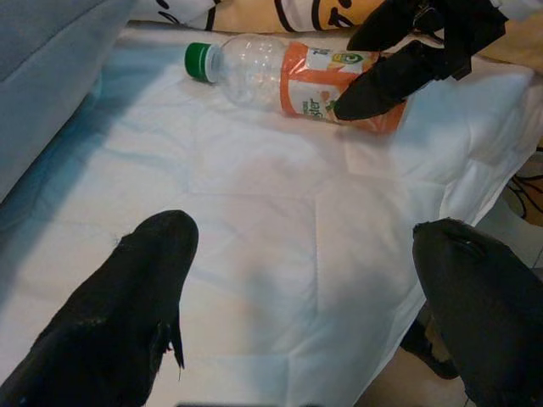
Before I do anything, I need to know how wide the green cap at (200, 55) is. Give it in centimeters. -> 2.4 cm
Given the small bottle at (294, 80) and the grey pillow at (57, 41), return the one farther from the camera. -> the small bottle
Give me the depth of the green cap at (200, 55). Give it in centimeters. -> 27.8 cm
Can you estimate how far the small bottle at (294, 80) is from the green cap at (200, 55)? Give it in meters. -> 0.081 m
